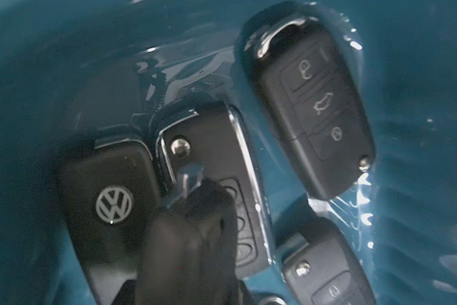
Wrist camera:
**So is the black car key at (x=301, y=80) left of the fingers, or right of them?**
right

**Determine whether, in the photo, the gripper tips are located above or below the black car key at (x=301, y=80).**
below

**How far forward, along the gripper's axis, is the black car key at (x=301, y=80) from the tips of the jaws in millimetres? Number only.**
36

